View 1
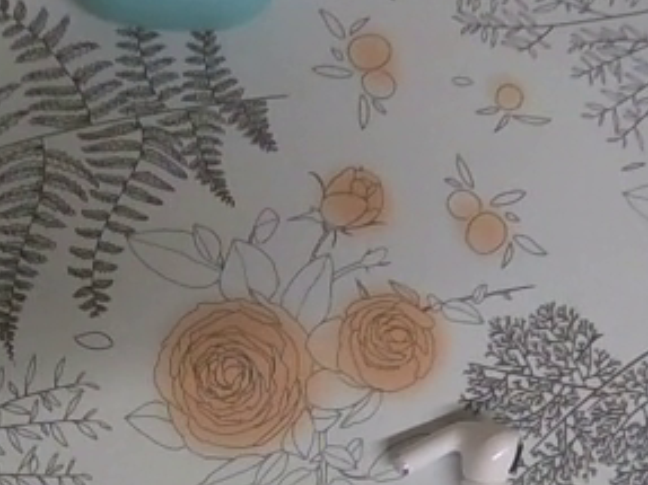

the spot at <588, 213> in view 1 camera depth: 10in
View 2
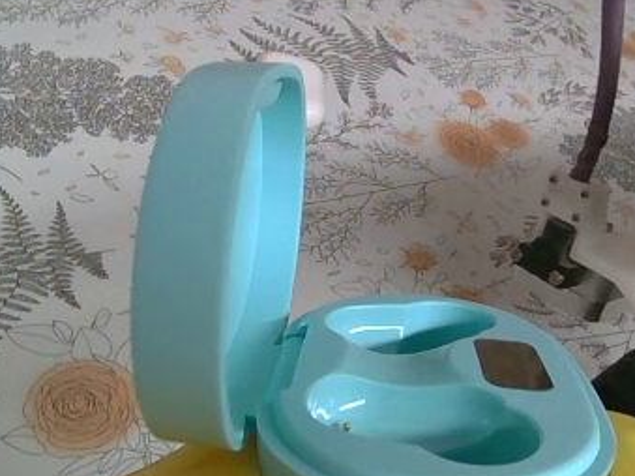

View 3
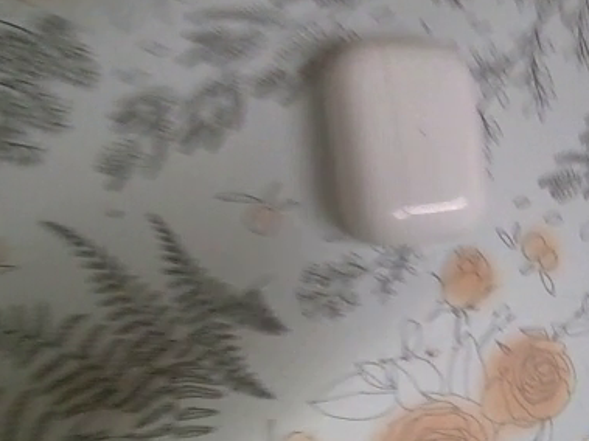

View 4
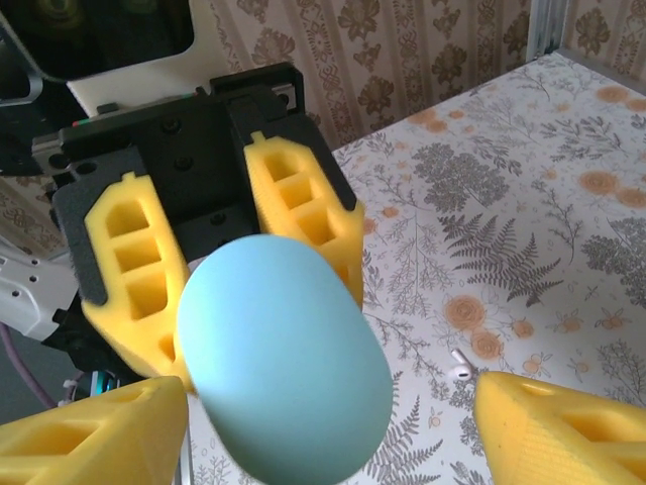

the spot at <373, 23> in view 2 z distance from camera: 22in
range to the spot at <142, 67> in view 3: 7in
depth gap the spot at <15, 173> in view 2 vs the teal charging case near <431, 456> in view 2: 12in
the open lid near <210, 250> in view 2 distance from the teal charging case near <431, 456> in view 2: 1in
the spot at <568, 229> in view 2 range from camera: 10in
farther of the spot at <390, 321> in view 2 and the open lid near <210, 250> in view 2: the spot at <390, 321> in view 2
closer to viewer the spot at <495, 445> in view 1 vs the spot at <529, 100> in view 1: the spot at <495, 445> in view 1
